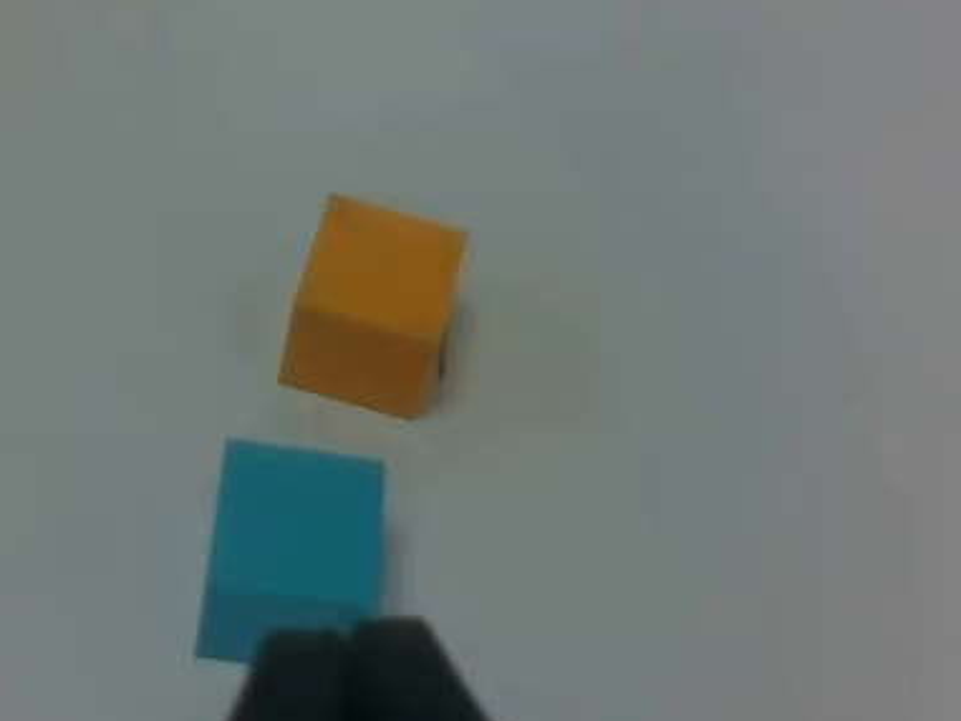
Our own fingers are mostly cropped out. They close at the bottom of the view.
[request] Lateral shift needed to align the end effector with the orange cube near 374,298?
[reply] 0.03 m to the right
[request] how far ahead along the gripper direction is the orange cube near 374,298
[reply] 0.27 m
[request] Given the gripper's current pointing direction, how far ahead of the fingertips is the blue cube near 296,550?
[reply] 0.21 m
